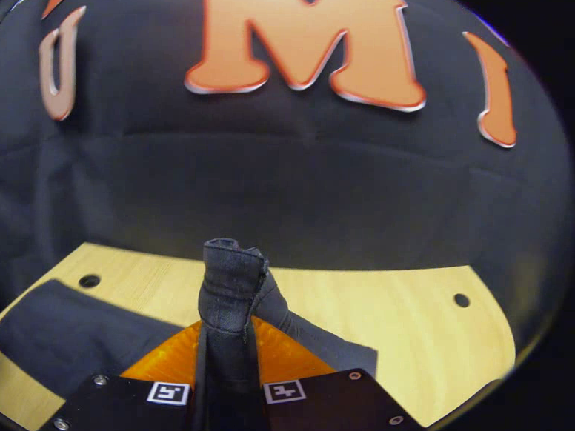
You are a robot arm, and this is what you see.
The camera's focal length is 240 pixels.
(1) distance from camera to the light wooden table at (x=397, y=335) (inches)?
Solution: roughly 17.3 in
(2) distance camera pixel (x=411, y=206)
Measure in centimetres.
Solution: roughly 50.1 cm
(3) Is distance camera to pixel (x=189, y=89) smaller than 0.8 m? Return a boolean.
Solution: true
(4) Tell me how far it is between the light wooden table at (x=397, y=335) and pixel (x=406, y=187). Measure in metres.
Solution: roughly 0.366 m
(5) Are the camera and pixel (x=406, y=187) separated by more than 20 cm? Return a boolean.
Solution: true
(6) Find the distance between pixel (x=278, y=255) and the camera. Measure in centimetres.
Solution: roughly 58.9 cm
